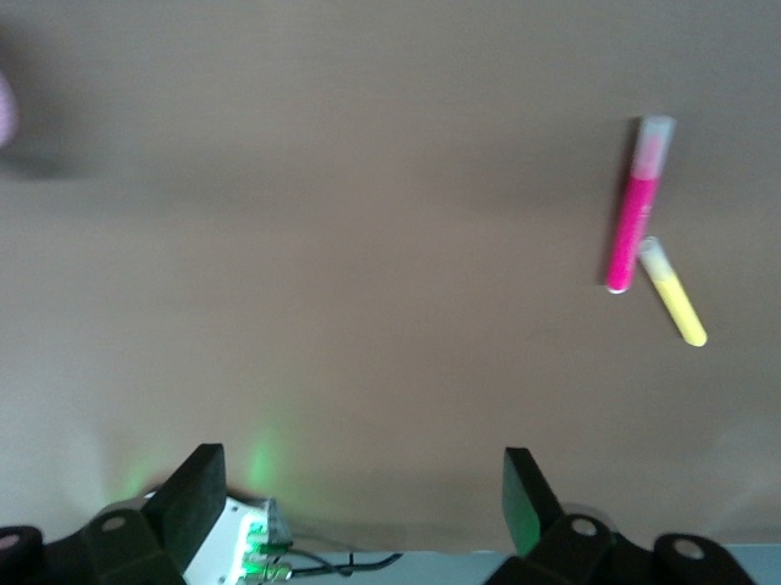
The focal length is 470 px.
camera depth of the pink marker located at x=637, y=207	309 millimeters
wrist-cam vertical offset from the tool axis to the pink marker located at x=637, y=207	up by 108 millimeters
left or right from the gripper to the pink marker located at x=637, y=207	right
